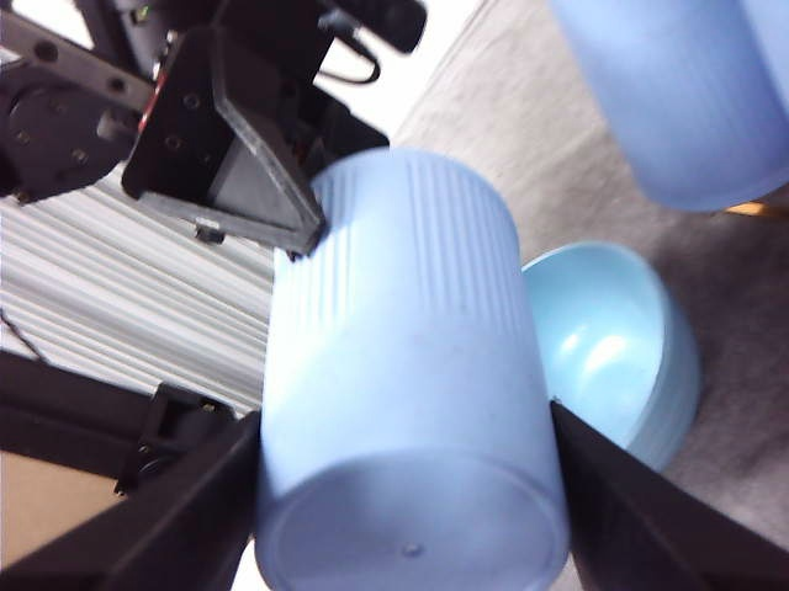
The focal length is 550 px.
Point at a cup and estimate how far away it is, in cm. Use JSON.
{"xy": [395, 369], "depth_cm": 9.1}
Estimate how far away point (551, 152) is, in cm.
42.2
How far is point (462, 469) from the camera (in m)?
0.09
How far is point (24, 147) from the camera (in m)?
0.21
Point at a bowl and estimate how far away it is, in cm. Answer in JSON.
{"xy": [604, 345], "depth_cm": 26.8}
